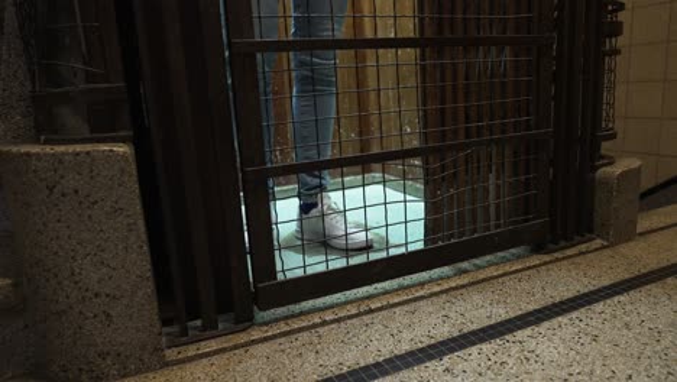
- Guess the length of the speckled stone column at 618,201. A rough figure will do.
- The real-world length of the speckled stone column at 618,201 comes to approximately 0.3 meters.
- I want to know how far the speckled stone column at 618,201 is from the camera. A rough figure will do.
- In camera coordinates, the speckled stone column at 618,201 has a depth of 1.9 meters.
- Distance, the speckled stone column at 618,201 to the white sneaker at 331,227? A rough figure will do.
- Straight-line distance, the speckled stone column at 618,201 to the white sneaker at 331,227: 0.9 meters.
